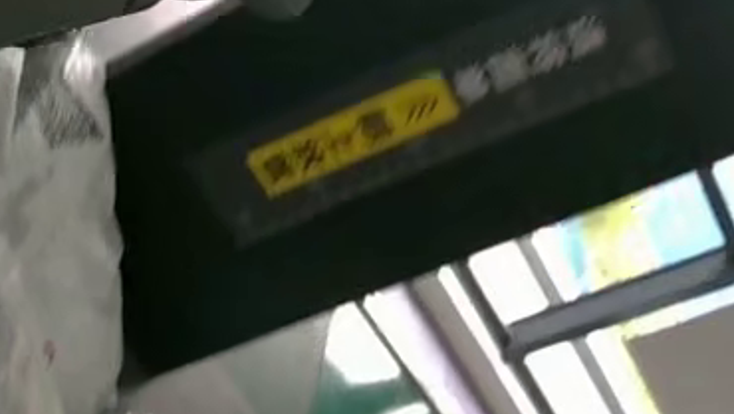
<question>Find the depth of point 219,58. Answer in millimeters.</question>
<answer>345 mm</answer>
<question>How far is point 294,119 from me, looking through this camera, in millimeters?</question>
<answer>355 mm</answer>
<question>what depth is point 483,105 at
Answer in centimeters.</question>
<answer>33.5 cm</answer>
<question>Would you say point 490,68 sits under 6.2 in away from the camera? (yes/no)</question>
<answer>no</answer>
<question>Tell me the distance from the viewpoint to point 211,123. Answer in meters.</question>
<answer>0.364 m</answer>
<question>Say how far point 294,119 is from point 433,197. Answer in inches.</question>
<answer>2.6 in</answer>
